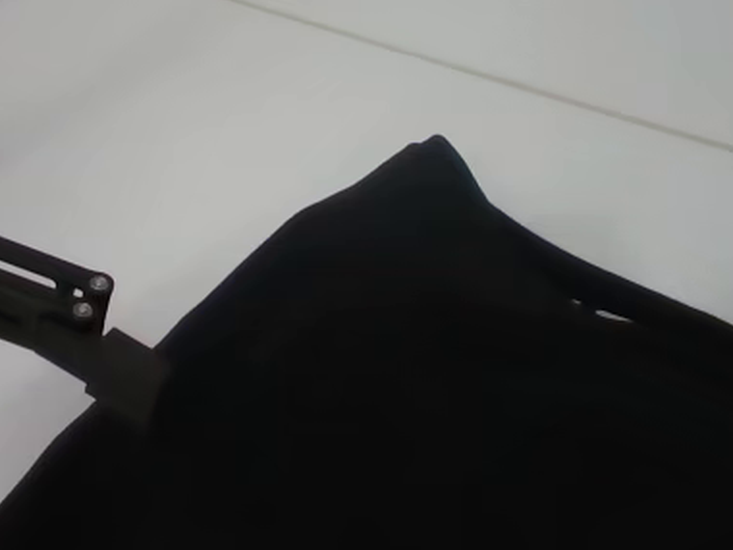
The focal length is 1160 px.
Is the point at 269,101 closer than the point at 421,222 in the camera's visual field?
No

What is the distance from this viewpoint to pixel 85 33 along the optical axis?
2.257 feet

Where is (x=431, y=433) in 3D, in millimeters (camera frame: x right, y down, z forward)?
(21, 51, 380)

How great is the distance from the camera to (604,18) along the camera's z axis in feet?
1.77

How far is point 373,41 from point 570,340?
0.809 feet

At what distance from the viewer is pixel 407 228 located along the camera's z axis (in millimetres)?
458

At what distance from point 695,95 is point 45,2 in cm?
44.1

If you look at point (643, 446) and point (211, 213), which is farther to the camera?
point (211, 213)

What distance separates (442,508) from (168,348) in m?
0.14

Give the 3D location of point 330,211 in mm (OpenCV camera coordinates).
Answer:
(-15, -26, 473)

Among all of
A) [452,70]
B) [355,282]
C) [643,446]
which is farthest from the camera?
[452,70]

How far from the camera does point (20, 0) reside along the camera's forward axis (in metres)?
0.75

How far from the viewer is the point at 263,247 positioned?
46.8 centimetres

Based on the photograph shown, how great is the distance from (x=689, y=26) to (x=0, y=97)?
14.81 inches

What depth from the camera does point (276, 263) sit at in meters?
0.46

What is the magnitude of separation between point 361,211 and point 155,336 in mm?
95

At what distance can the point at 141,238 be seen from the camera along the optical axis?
510mm

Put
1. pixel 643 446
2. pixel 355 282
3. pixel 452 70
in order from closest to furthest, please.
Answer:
pixel 643 446 < pixel 355 282 < pixel 452 70

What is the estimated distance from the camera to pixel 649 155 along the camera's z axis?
17.95 inches

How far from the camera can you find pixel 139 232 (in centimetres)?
51.3

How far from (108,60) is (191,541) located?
1.174ft

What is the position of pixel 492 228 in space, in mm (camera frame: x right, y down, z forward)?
(49, -18, 448)

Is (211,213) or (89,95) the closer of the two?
(211,213)
